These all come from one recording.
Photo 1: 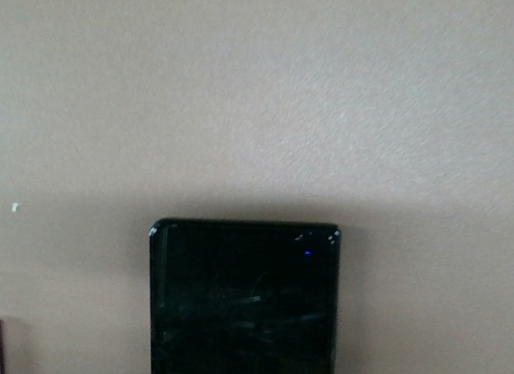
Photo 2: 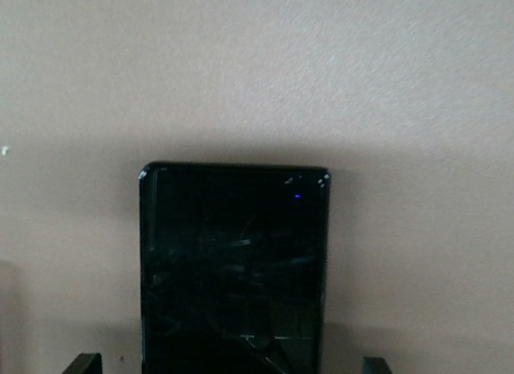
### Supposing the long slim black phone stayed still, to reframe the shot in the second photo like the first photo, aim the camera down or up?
up

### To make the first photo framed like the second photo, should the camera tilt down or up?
down

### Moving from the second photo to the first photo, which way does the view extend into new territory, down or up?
up

